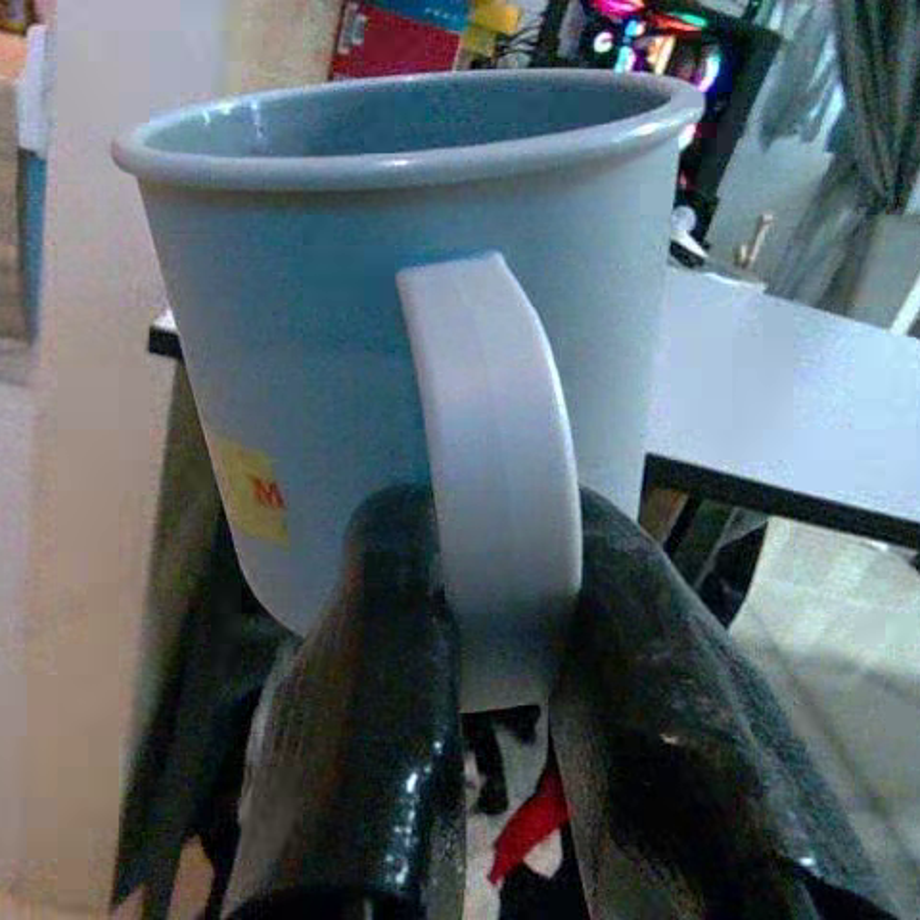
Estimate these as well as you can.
Input: width of the white handle?
Output: approximately 0.013 meters
Input: I'm curious how long the white handle is.
Output: approximately 0.046 meters
Input: Which has the larger distance to the camera, the light blue mug or the small yellow label?
Output: the small yellow label
Input: What is the depth value of the white handle?
Output: approximately 0.068 meters
